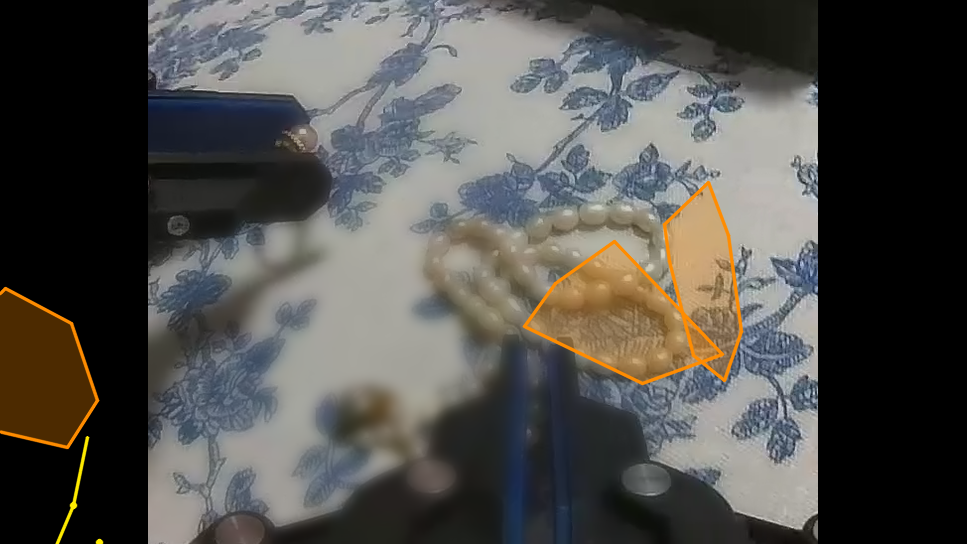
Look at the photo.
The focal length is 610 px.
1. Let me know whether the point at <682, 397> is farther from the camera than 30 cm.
No
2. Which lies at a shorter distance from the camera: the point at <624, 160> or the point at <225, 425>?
The point at <225, 425>
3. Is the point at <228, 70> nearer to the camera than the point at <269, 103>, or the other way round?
The point at <269, 103>
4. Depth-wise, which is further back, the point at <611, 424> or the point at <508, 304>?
The point at <508, 304>
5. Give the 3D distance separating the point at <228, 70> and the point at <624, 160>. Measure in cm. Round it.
16 cm
